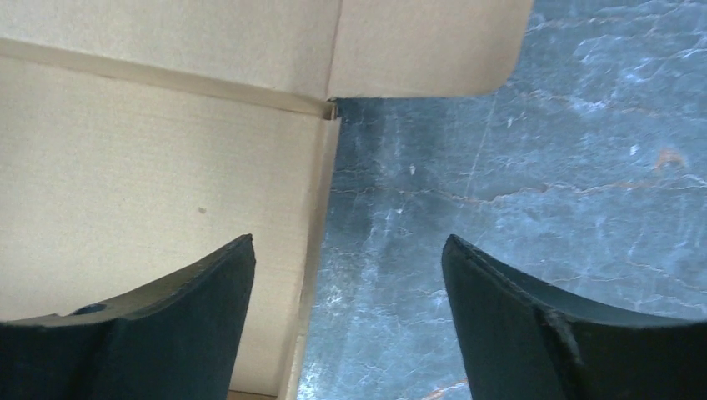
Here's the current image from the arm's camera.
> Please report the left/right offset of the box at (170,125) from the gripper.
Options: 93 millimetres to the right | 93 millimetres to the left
93 millimetres to the left
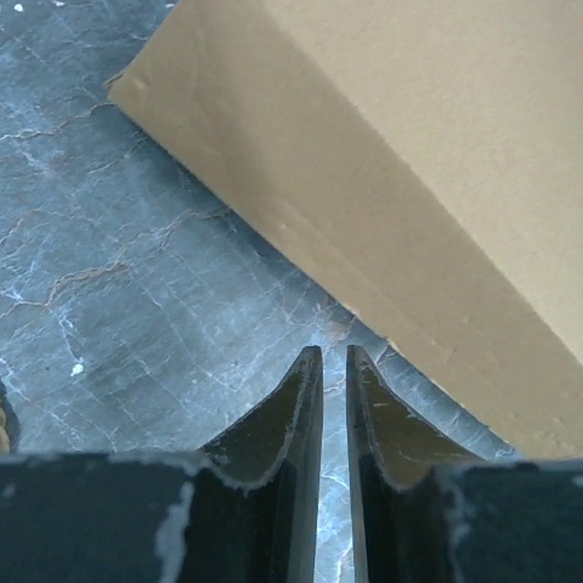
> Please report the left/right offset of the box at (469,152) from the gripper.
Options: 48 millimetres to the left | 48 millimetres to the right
48 millimetres to the right
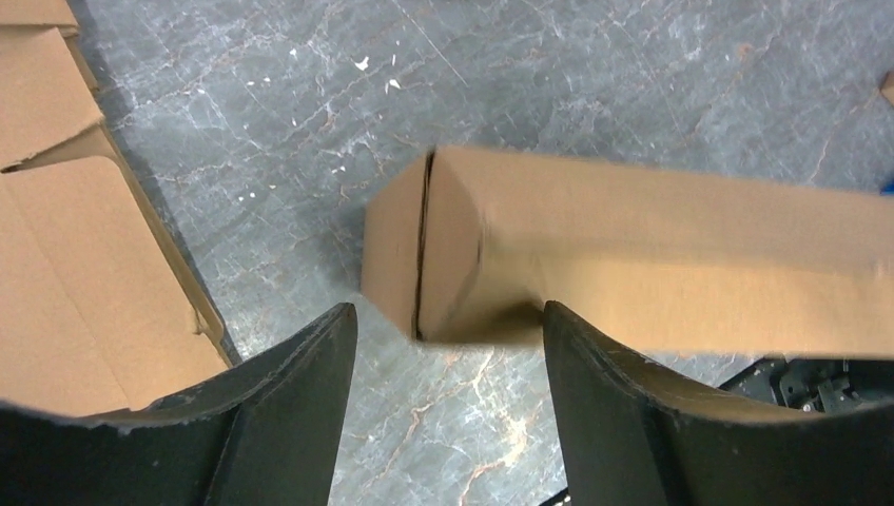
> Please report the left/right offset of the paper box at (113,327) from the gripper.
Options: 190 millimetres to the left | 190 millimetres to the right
190 millimetres to the left
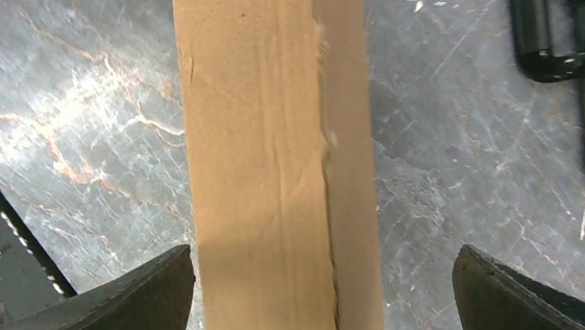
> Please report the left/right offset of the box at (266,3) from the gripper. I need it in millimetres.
19 millimetres to the left
